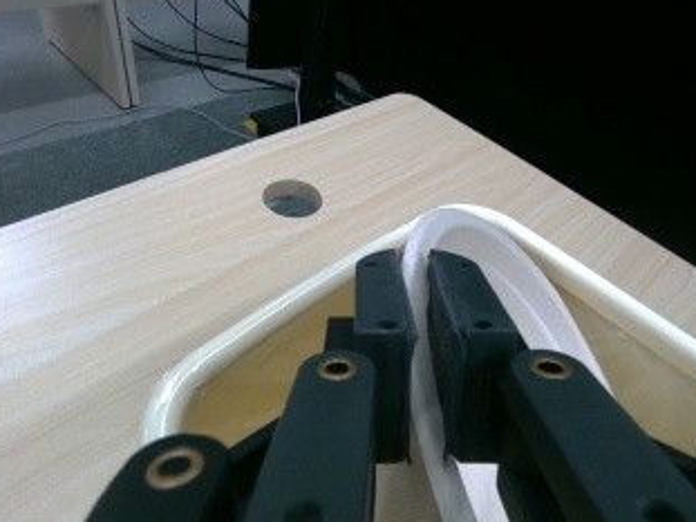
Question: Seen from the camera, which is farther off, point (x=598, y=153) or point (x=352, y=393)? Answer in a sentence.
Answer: Comparing point (x=598, y=153) with point (x=352, y=393), the object at greater depth is point (x=598, y=153).

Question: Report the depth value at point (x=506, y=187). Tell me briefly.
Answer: The picture puts point (x=506, y=187) at a depth of 19.0 inches.

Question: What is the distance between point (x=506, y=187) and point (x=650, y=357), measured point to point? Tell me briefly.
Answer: The distance separating point (x=506, y=187) and point (x=650, y=357) is roughly 13.2 inches.

